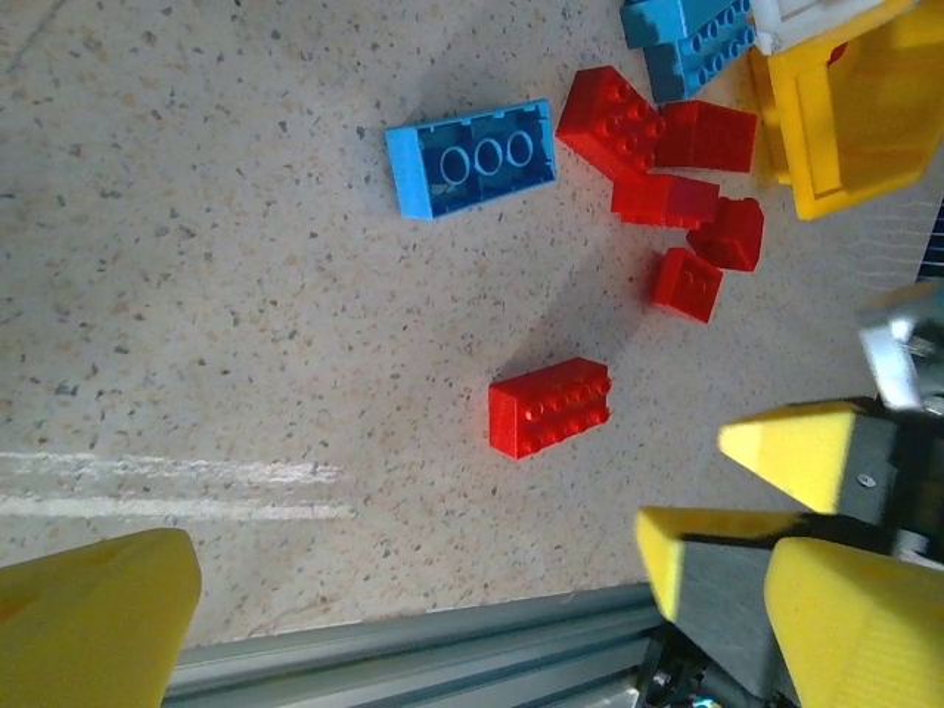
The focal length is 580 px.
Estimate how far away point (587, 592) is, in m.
0.366
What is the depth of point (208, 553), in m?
0.199
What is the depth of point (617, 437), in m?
0.345
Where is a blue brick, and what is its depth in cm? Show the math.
Location: (453, 162)
Endpoints: (466, 115), (483, 202)
Span in pixels = √((483 - 466)² + (202 - 115)²) = 89 px
True span ≈ 3.1 cm
Depth = focal length · true span / span in pixels = 580 · 3.1 / 89 = 20.2 cm
